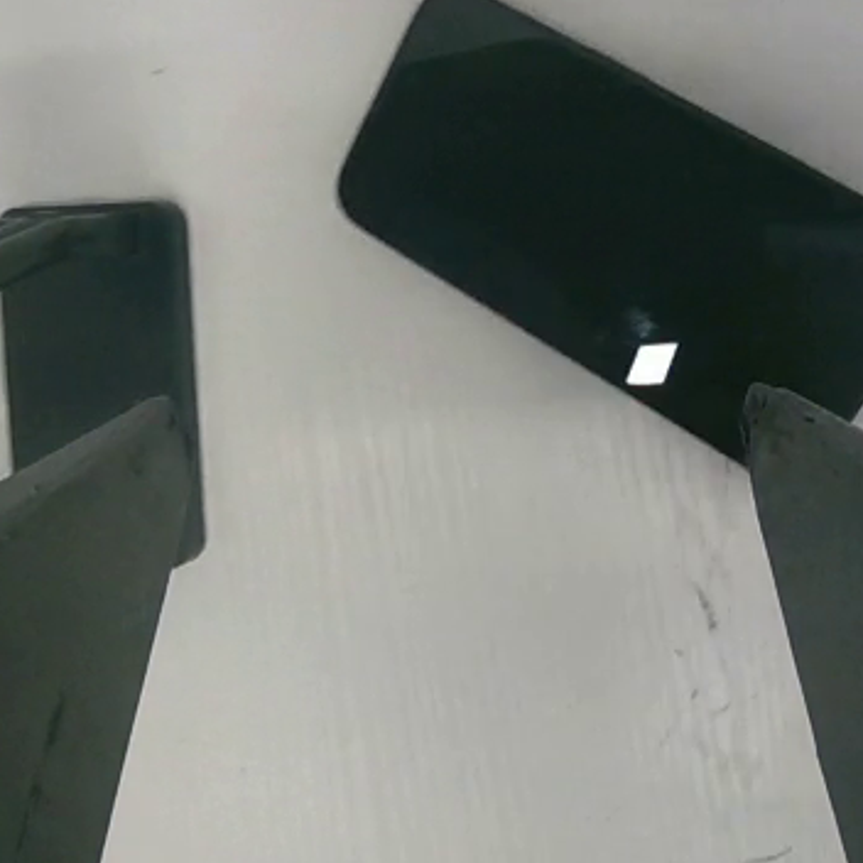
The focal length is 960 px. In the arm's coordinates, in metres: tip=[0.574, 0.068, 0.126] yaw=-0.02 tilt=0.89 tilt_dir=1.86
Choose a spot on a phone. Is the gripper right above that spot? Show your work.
Phone: pixel (643, 241)
Where the gripper would land: (612, 349)
Error right in the image ~ 0.008 m
Error up in the image ~ 0.028 m
Image right, in the arm's axes = (cos(yaw), sin(yaw)) = (cos(-0.02), sin(-0.02)) = (1.000, -0.020)
Image up, in the arm's axes = (-sin(yaw), cos(yaw)) = (0.020, 1.000)
Move = error right * image right + error up * image up = 0.008 * (1.000, -0.020) + 0.028 * (0.020, 1.000) = (0.009, 0.028) m
New position = tip + move = (0.574, 0.068) + (0.009, 0.028) = (0.583, 0.096) m
Distance to move = sqrt(0.009**2 + 0.028**2) = 0.029 m
Lined up (within 0.02 m)? 0.029 >= 0.02, so no
